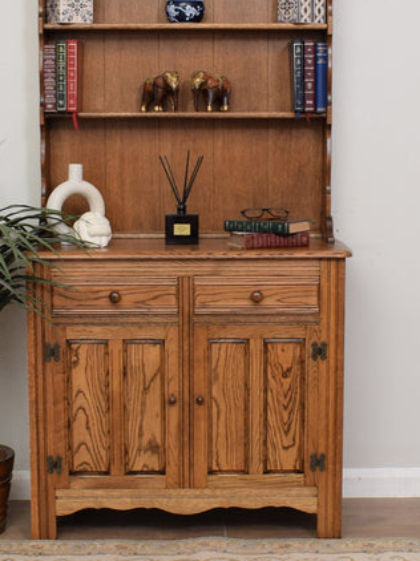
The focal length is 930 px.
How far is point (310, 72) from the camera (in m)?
3.449
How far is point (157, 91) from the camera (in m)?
3.504
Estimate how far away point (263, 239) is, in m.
3.295
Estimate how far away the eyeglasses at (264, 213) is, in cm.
364.5
